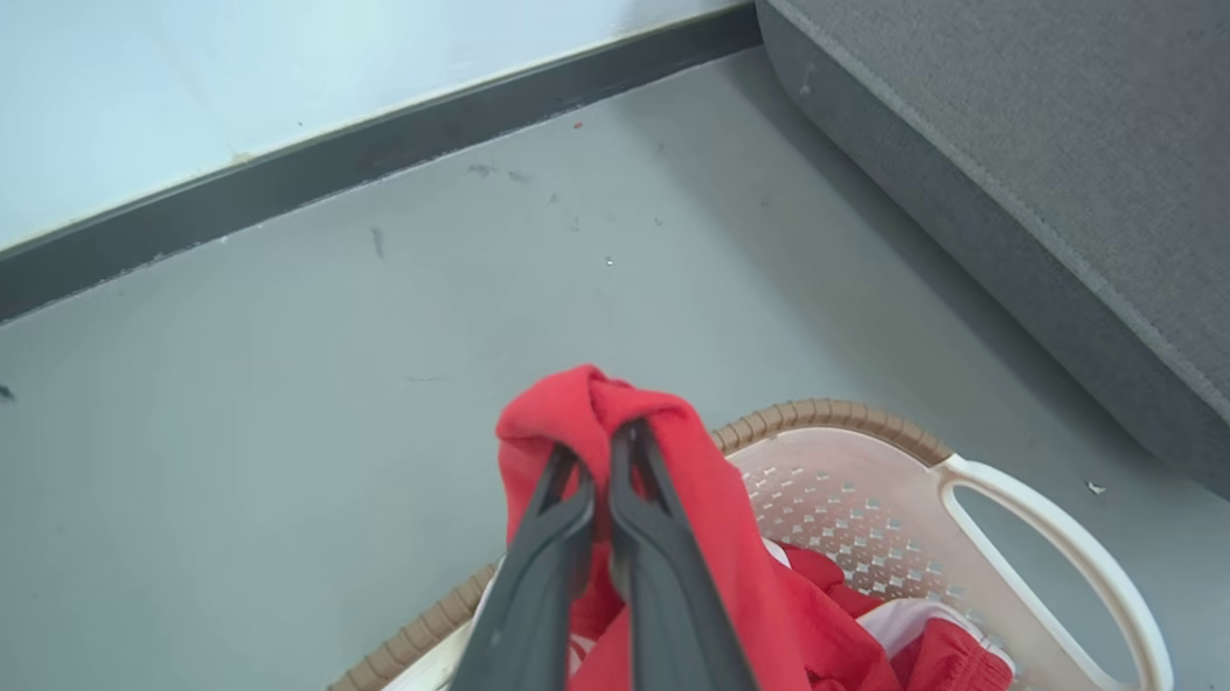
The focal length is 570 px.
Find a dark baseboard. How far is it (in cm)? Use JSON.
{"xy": [258, 189], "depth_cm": 40.3}
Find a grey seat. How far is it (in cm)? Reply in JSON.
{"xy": [1090, 111], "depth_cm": 27.9}
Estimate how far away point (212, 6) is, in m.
0.303
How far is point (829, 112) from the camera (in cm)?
42.6
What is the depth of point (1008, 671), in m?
0.216
